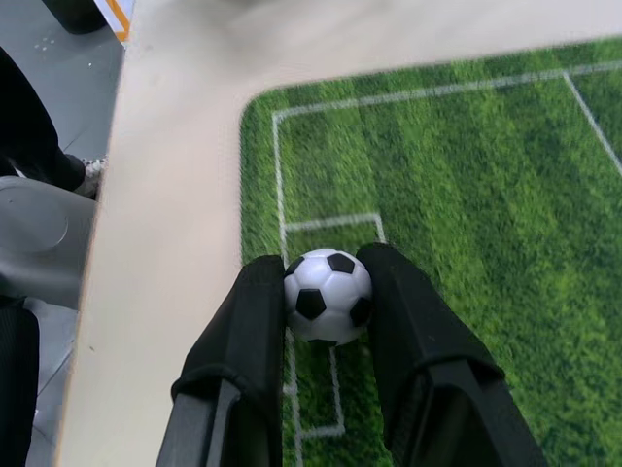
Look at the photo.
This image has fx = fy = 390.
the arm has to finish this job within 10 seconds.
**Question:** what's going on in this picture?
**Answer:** a black two-fingered gripper is holding a small black and white soccer ball over a green mat printed like a soccer field, on a pale tabletop.

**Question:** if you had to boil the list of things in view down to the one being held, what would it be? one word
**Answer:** ball

**Question:** Which of pixel [82, 401] and pixel [381, 261] is at the front, depth-wise?
**Answer:** Pixel [381, 261]

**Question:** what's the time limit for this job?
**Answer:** 10 seconds

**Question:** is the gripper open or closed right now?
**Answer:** closed around a small ball

**Question:** Depth-wise, pixel [334, 48] or the soccer ball located at [328, 295]: which comes first?
**Answer:** The soccer ball located at [328, 295]

